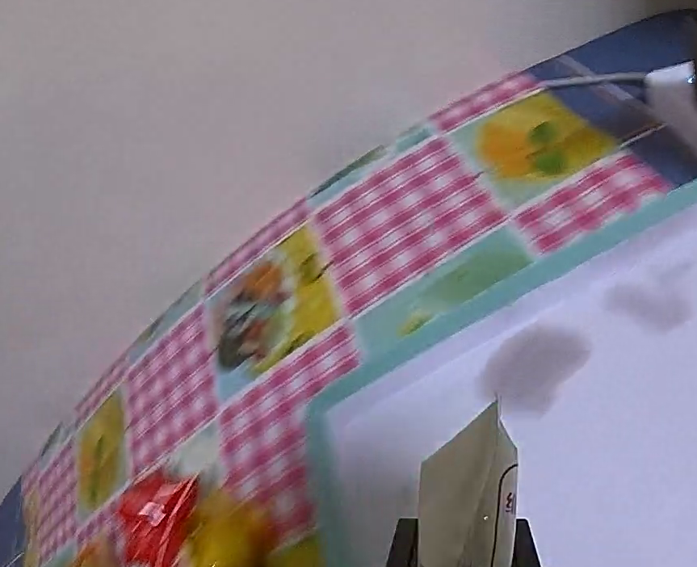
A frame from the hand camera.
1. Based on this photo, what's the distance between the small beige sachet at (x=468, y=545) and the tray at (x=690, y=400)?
About 15.1 cm
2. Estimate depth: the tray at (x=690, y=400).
About 16.8 cm
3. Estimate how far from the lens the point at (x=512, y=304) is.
About 23.9 cm
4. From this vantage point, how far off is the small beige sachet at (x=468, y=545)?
About 7.8 cm
